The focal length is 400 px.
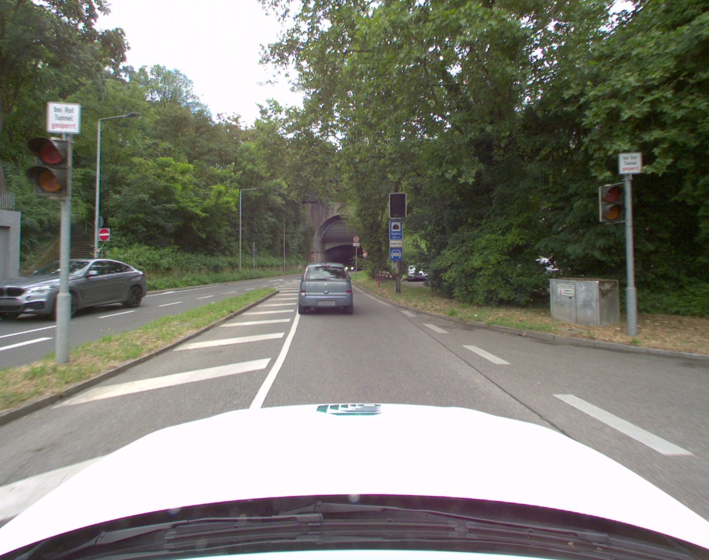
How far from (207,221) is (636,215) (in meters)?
31.0

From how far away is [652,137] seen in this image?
7.54 m

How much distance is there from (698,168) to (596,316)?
353 cm

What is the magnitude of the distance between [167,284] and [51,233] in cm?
820

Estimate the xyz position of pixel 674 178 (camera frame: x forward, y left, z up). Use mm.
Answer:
(8972, -7168, 2253)

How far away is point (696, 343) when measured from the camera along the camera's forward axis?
7.17 meters

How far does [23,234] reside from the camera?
20127 mm

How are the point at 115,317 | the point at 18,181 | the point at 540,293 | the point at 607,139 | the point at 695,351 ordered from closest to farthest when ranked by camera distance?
the point at 695,351
the point at 607,139
the point at 115,317
the point at 540,293
the point at 18,181

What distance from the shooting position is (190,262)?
1079 inches

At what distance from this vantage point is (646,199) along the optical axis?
917 centimetres

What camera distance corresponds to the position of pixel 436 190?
1523 cm

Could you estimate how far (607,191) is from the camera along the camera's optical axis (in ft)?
26.8

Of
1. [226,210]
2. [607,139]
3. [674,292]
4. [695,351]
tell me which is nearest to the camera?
[695,351]

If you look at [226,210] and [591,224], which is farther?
[226,210]

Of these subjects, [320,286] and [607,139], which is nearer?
[607,139]

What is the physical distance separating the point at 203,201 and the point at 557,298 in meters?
30.2

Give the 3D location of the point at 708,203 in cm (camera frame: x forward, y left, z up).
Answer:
(803, -705, 153)

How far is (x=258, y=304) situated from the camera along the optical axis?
14.7 m

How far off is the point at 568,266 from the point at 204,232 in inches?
1037

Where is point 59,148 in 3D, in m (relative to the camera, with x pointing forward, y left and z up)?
(5.11, 3.98, 1.75)

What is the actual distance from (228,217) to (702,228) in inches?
1258

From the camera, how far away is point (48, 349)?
7.22 metres

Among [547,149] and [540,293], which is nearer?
[547,149]
